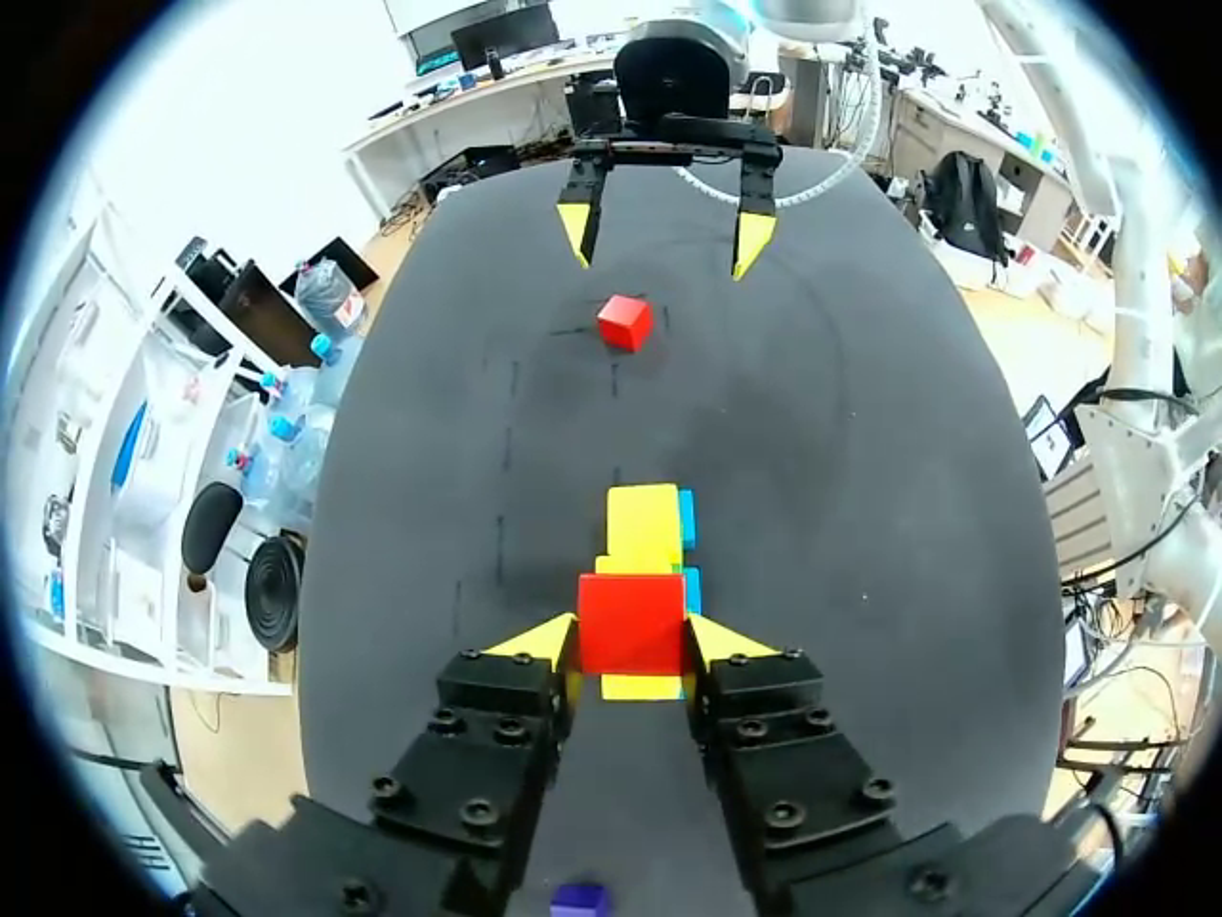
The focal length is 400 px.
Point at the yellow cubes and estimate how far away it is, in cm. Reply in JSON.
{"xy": [644, 522], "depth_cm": 16.8}
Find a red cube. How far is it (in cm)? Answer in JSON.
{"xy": [631, 623], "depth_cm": 11.7}
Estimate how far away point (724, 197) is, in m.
0.35
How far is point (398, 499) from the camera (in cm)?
29.3
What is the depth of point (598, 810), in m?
0.19
